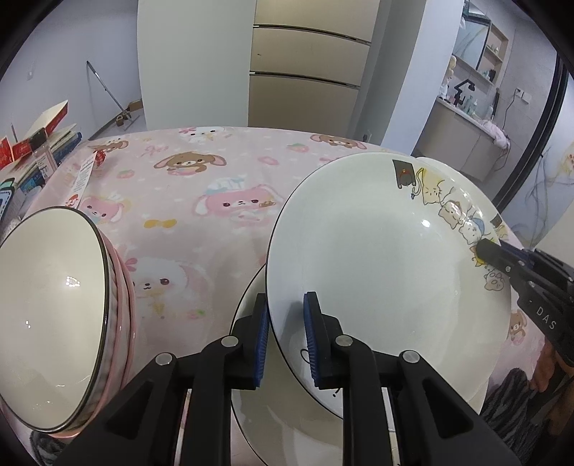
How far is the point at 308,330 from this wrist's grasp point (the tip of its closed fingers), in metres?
0.04

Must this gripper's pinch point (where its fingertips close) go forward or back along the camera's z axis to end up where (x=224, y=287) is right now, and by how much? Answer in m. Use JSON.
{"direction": "forward", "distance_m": 0.025}

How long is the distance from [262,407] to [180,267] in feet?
0.39

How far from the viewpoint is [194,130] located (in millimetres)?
312

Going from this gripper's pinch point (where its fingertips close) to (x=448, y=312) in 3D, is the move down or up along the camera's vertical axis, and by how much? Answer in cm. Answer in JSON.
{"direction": "down", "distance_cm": 2.3}

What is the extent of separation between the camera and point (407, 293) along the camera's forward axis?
0.15 m

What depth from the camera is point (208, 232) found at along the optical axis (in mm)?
187

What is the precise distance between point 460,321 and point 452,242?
0.233ft

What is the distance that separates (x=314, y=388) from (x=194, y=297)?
103 millimetres

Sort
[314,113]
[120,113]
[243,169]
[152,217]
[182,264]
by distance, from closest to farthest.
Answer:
[182,264] → [152,217] → [243,169] → [314,113] → [120,113]

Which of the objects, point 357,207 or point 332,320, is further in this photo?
point 357,207

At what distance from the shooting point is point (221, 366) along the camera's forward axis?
6.2 centimetres

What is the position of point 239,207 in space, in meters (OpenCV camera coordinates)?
(-0.046, -0.034, 0.210)

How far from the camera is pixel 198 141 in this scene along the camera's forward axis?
0.29 metres

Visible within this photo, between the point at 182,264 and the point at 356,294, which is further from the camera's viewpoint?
the point at 182,264

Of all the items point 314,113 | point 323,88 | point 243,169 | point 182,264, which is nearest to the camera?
point 182,264

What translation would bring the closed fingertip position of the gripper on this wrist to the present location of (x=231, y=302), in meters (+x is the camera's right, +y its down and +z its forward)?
(-0.039, 0.008, 0.019)

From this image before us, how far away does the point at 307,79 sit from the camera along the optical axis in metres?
0.81

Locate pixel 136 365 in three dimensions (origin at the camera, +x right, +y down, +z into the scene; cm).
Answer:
(-10.3, 8.5, 10.6)

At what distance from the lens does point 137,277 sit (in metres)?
0.15

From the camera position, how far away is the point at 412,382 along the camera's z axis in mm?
52

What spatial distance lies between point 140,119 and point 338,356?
313.6cm

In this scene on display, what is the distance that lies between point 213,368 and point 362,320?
0.11 m

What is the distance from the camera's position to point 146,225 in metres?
0.18

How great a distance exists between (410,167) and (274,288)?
154mm

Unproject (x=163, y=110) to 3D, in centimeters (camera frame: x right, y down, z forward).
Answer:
(-96.0, -102.6, 129.8)

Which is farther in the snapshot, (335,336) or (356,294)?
(356,294)
